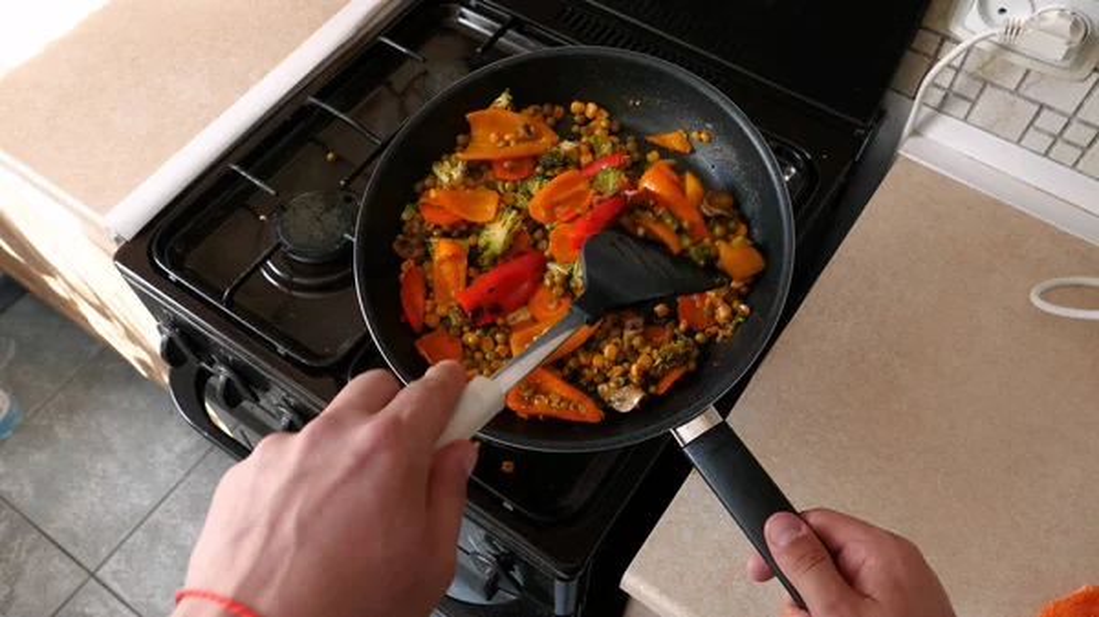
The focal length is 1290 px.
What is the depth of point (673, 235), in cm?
85.0
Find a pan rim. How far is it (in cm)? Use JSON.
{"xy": [772, 185], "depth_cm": 84.0}
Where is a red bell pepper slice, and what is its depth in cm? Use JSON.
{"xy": [502, 288], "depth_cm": 84.0}
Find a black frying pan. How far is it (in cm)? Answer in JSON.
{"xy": [713, 169], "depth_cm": 89.2}
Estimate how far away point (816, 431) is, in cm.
80.8
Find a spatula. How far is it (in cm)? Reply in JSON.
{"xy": [601, 297], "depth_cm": 76.4}
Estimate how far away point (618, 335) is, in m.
0.826
